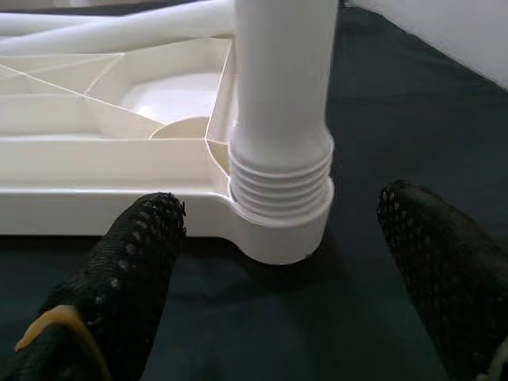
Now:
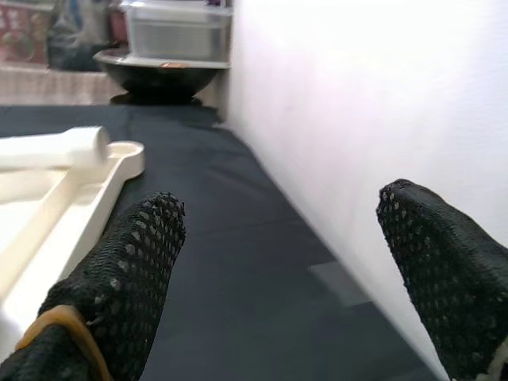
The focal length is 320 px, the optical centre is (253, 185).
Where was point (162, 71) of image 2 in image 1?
out of view
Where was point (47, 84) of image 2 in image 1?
out of view
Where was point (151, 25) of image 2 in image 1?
out of view
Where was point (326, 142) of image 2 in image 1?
out of view
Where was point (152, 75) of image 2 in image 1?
out of view
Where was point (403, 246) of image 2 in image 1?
on the gripper
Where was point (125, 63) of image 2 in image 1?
out of view
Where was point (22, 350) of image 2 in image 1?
on the gripper
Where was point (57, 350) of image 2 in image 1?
on the gripper
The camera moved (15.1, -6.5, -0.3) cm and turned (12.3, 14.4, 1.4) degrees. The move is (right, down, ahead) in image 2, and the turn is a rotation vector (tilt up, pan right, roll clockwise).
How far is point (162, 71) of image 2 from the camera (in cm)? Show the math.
Same point in image 1: out of view, so can't triangulate
Depth ≈ 84.0 cm
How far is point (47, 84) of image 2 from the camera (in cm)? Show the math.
Same point in image 1: out of view, so can't triangulate
Depth ≈ 96.5 cm
